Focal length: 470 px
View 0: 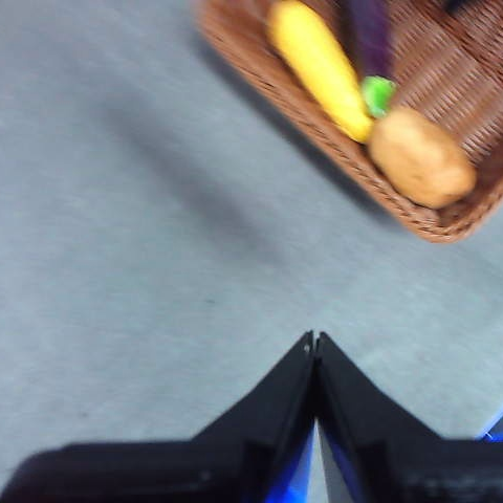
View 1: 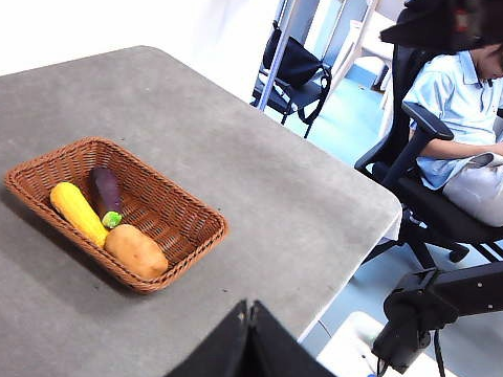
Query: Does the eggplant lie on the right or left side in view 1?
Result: Left.
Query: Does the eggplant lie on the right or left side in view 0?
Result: Right.
